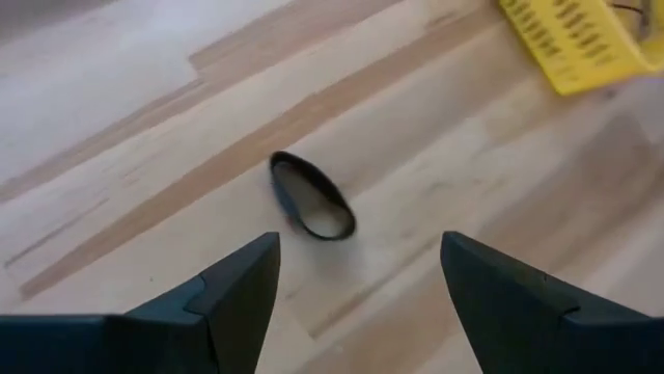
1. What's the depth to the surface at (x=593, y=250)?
roughly 20.8 cm
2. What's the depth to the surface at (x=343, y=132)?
roughly 19.0 cm
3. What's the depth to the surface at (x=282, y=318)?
roughly 16.4 cm
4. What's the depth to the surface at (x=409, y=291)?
roughly 17.9 cm
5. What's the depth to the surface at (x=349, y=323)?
roughly 17.0 cm
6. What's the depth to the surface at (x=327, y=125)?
roughly 18.9 cm
